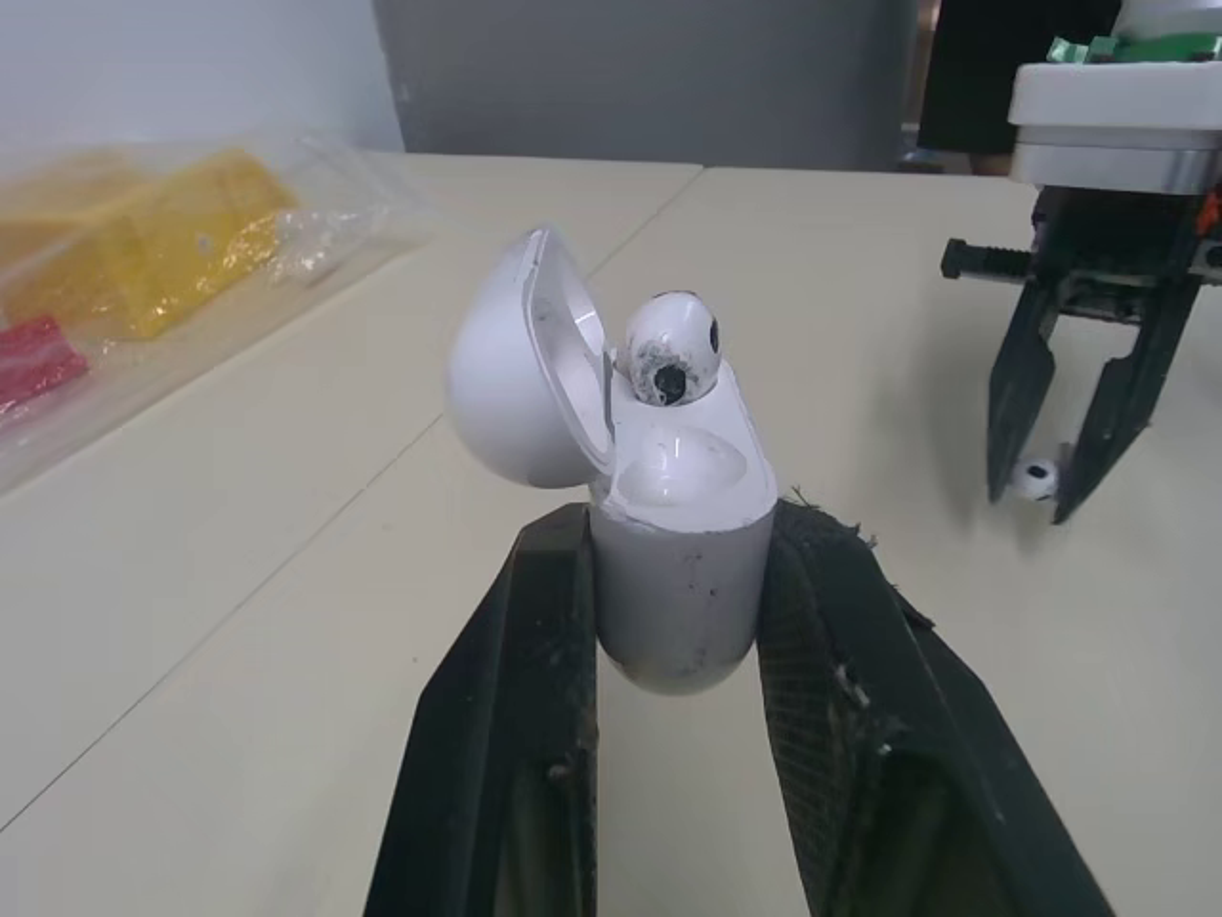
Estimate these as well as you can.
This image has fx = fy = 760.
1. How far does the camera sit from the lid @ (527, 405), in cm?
7.3 cm
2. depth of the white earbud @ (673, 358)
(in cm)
8.5 cm
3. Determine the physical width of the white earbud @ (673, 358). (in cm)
1.1 cm
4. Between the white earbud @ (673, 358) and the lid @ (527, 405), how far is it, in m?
0.020 m
